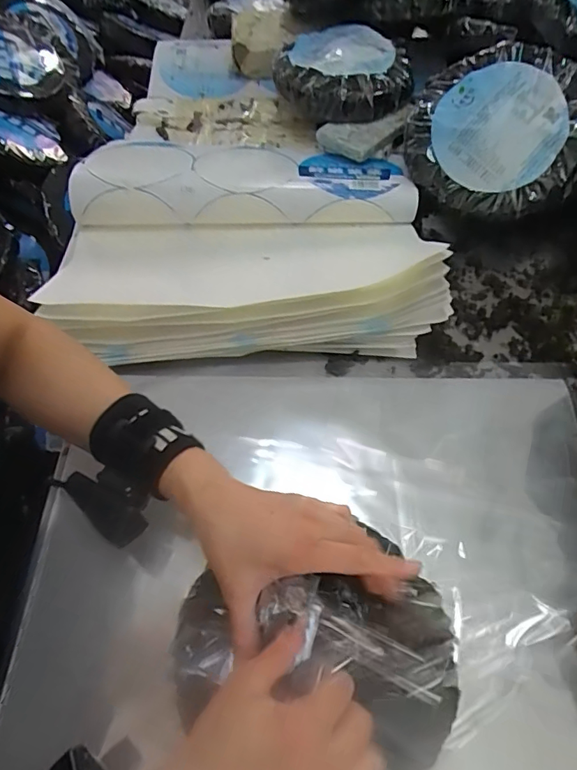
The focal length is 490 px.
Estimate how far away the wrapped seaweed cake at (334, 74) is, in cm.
70.7
